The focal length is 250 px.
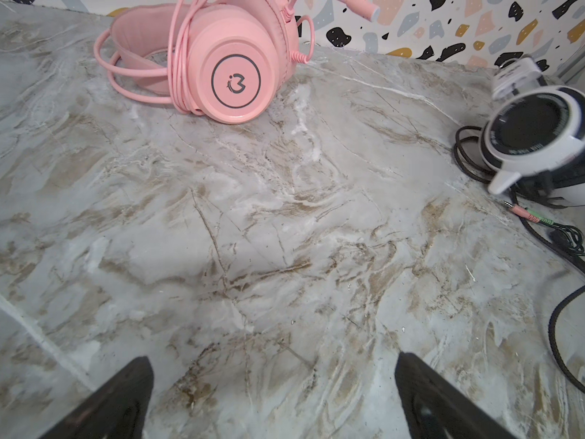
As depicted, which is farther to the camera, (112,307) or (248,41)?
(248,41)

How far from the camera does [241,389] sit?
6.86 inches

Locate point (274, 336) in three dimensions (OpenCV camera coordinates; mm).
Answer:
(-16, 90, 198)

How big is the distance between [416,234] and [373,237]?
0.06 meters

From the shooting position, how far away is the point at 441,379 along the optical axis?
74 mm

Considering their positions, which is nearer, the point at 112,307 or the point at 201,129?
the point at 112,307

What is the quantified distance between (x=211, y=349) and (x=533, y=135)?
15.75 inches

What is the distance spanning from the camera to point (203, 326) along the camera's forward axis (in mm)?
188

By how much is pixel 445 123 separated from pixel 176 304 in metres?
0.45

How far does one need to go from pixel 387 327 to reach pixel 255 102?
0.839ft

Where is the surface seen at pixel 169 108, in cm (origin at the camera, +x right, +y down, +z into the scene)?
(-15.0, -12.5, 29.2)

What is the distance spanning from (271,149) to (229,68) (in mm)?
89

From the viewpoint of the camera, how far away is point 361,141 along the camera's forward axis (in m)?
0.34

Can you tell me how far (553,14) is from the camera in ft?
1.74

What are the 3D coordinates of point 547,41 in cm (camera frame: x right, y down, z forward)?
(52.8, -34.6, 57.3)

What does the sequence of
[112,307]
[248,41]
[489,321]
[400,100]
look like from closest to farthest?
[112,307], [248,41], [489,321], [400,100]

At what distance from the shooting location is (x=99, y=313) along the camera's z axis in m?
0.17

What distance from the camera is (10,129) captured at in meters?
0.23

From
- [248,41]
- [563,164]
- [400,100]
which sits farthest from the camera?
[400,100]

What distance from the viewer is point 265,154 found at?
0.29m

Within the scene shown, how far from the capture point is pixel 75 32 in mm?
318

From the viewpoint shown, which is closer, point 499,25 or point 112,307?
point 112,307

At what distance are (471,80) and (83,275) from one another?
66.7 centimetres
